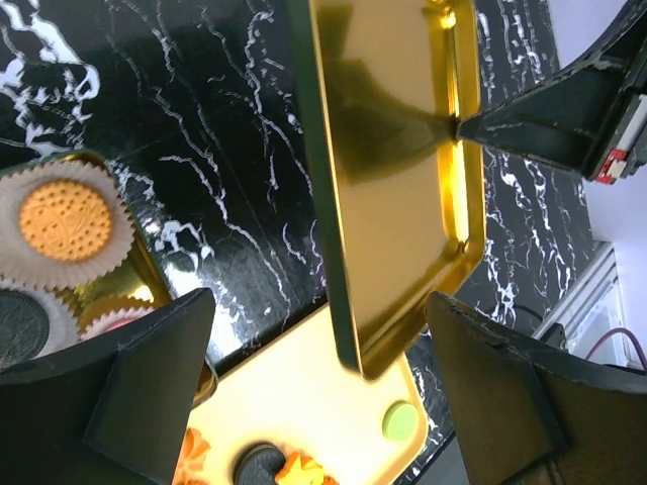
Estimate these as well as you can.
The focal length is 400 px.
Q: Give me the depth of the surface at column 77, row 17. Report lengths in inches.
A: 9.6in
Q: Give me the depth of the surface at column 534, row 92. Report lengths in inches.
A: 9.3in
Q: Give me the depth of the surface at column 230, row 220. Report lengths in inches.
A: 12.2in
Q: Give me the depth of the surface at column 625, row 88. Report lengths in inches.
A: 8.3in
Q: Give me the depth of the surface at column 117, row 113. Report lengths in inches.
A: 10.2in
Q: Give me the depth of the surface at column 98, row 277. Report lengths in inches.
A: 9.6in
